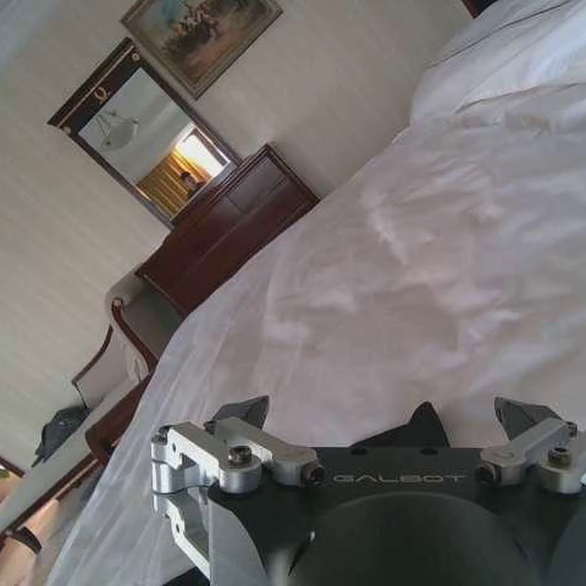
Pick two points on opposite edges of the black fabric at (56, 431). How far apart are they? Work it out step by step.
True size ~ 48.9 cm
Edge pixels: (35, 454), (79, 407)
Apparent size = sqrt((79 - 35)**2 + (454 - 407)**2) = 64 px
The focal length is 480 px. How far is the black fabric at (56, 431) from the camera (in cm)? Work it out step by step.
Depth = focal length * true size / apparent size = 480 * 48.9 / 64 = 366.8 cm
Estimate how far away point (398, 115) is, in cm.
330.6
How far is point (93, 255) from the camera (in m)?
3.354
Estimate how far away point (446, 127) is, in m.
1.064
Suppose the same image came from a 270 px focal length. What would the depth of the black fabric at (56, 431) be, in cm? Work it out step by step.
Depth = focal length * true size / apparent size = 270 * 48.9 / 64 = 206.3 cm
